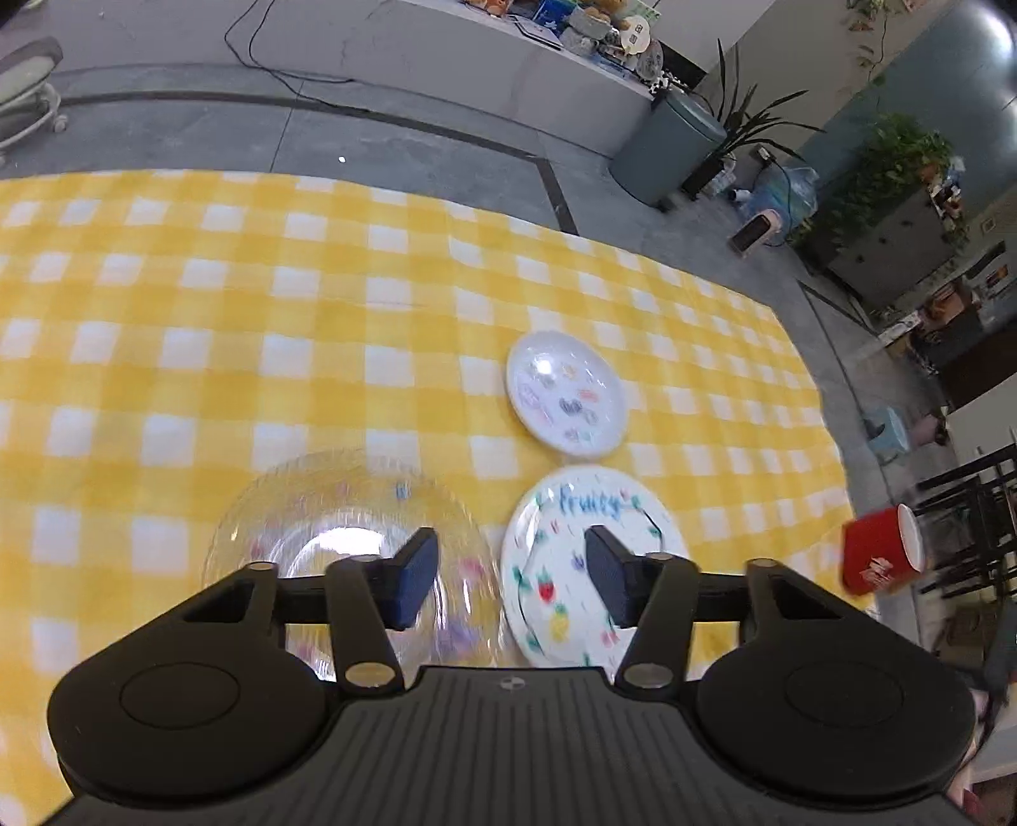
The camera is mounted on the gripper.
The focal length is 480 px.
Query: Would you say the small white plate near (566, 394) is wider than 20 cm?
Result: No
Query: Which is further into the scene, the grey bin near (679, 133) or the small white plate near (566, 394)? Answer in a sentence.
Result: Between the grey bin near (679, 133) and the small white plate near (566, 394), the object deeper in the scene is the grey bin.
Query: How far is it from the grey bin near (679, 133) over to the small white plate near (566, 394)? Give it in cm. Answer in a sentence.
Result: The estimated distance from the small white plate near (566, 394) to the grey bin near (679, 133) is 138.6 cm.
